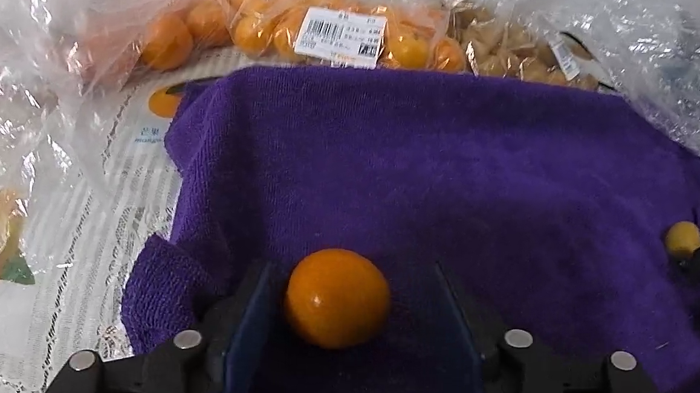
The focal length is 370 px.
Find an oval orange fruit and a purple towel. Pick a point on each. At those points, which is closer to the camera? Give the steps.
Oval orange fruit: at (336, 300), depth ≈ 11.0 cm
Purple towel: at (547, 196), depth ≈ 18.6 cm
Depths: 11.0 < 18.6
Closer to the camera: oval orange fruit
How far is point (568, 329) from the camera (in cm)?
13.2
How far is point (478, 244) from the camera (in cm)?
16.0
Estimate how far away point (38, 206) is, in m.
0.148
